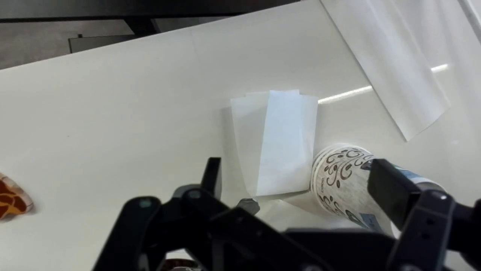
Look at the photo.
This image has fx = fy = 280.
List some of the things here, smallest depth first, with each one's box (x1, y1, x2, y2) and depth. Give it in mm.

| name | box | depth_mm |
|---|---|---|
| giraffe print object | [0, 173, 33, 219] | 282 |
| white paper sheet | [231, 91, 318, 196] | 288 |
| patterned paper cup | [310, 143, 444, 236] | 290 |
| white paper strip | [256, 91, 310, 195] | 301 |
| white paper strip | [321, 0, 450, 140] | 344 |

